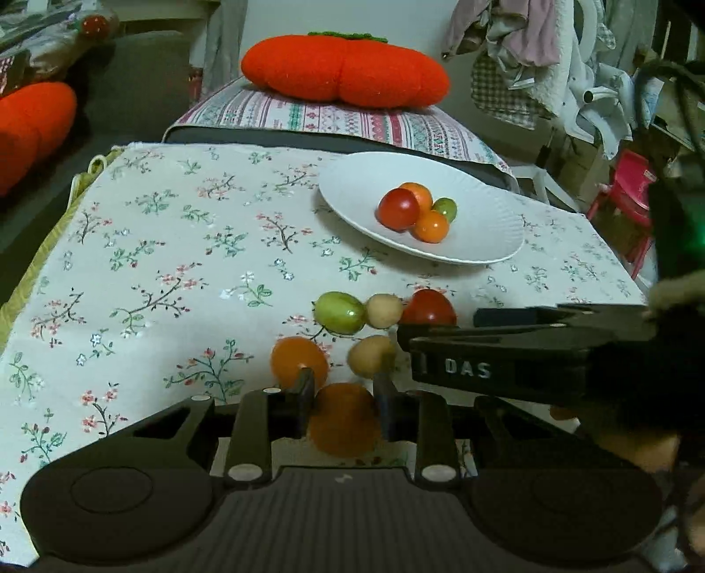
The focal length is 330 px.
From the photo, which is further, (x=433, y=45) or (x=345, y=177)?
(x=433, y=45)

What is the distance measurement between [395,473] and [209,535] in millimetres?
39

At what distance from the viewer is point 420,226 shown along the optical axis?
0.965 ft

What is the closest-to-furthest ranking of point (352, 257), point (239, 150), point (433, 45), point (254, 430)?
point (254, 430), point (352, 257), point (239, 150), point (433, 45)

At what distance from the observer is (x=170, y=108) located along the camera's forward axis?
1.457ft

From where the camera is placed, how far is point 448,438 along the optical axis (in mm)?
74

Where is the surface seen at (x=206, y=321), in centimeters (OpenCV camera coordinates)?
(-9.1, 1.3, 20.8)

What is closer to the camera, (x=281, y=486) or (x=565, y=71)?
(x=281, y=486)

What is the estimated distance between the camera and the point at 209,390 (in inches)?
6.88

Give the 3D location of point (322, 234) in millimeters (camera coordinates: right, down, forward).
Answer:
(-19, -61, 295)

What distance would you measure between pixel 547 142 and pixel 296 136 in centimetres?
140.5

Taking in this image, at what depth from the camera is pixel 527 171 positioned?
4.133ft

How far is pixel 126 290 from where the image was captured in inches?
8.36

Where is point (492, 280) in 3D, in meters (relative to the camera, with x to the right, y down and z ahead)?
(0.145, -0.021, 0.296)

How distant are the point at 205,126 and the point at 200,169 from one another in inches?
3.79

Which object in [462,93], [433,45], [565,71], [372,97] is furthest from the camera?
[462,93]

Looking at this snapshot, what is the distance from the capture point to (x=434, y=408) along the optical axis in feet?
0.30

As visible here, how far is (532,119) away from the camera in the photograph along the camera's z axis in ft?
3.06

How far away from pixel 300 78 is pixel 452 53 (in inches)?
35.70

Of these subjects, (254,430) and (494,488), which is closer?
(494,488)

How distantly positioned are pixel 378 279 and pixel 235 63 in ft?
5.93

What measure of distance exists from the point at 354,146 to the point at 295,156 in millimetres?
89

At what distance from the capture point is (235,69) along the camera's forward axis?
1399 millimetres
